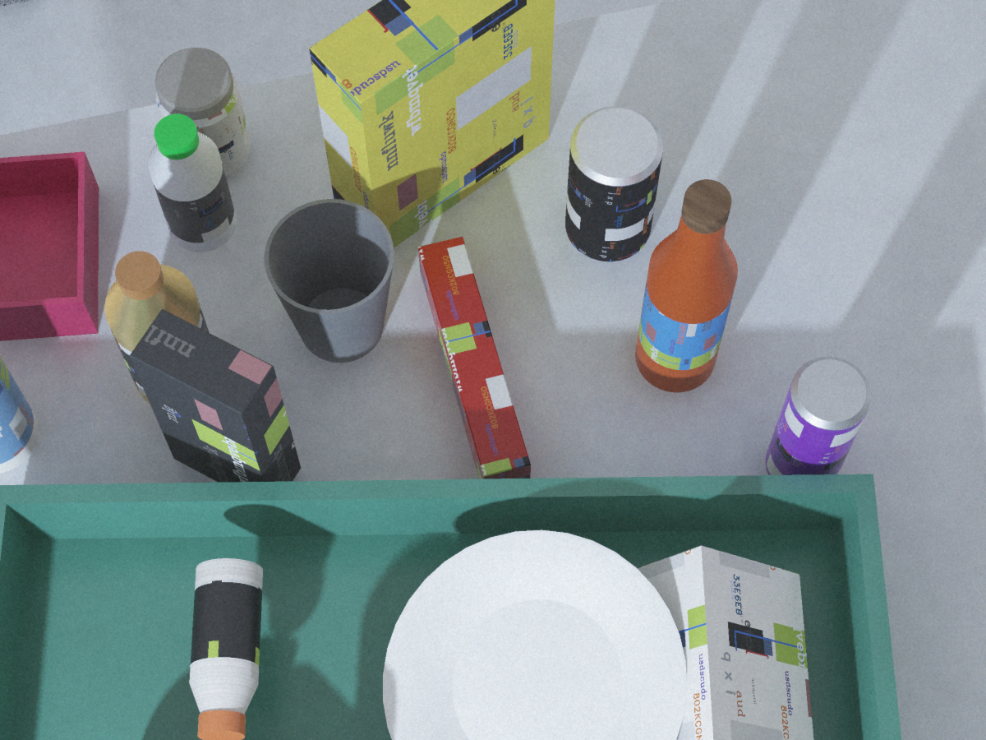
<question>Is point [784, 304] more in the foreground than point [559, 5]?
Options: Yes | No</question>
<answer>Yes</answer>
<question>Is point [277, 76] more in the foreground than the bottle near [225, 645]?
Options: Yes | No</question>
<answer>No</answer>
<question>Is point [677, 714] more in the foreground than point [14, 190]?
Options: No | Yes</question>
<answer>Yes</answer>
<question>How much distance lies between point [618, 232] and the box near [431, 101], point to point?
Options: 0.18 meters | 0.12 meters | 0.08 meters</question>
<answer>0.18 meters</answer>
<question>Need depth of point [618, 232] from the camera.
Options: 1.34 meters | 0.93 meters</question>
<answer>1.34 meters</answer>
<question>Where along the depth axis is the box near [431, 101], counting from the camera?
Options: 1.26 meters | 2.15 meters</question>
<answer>1.26 meters</answer>
